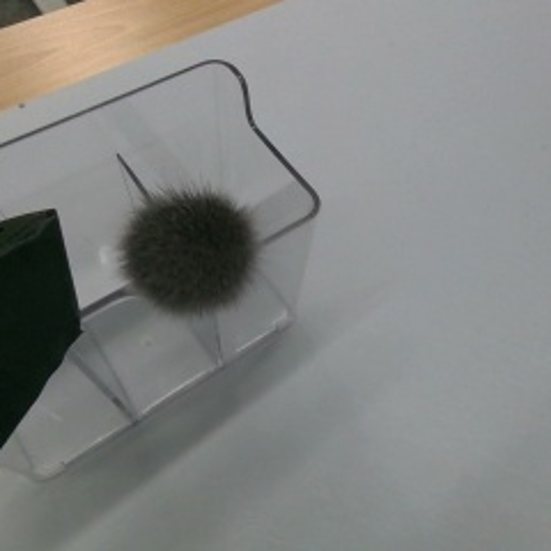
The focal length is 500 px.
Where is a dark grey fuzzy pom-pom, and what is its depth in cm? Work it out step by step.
Location: (189, 249)
Edges: (120, 251), (258, 251)
Apparent span = 258 - 120 = 138 px
Real span ~ 2.7 cm
Distance from the camera = focal length * real span / apparent span = 500 * 2.7 / 138 = 9.8 cm
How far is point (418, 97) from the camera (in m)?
0.306
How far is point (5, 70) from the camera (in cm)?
32.0
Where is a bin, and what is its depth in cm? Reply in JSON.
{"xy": [267, 161], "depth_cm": 16.7}
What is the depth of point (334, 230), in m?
0.255
